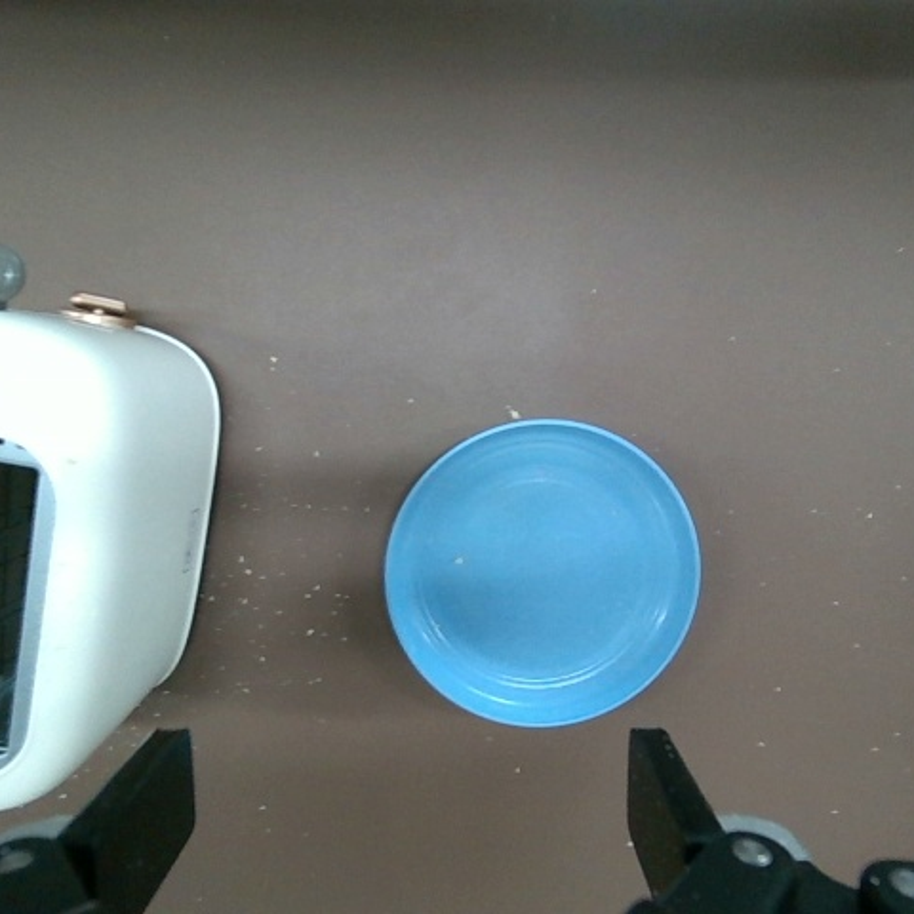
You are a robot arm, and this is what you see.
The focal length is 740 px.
[INFO] the blue plate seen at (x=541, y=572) from gripper fingertips: 324 millimetres
